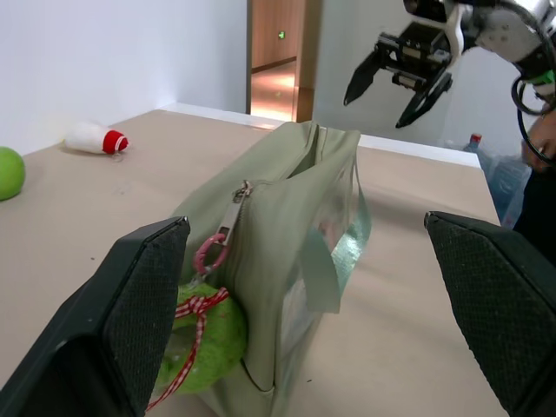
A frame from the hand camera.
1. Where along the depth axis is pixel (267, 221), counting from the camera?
That's 16.9 centimetres.
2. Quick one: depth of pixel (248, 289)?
Around 16.5 centimetres.
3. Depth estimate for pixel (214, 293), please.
I'd estimate 15.8 centimetres.
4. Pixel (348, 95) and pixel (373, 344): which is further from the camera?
It's pixel (348, 95).
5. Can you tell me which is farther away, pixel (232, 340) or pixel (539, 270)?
The more distant is pixel (232, 340).
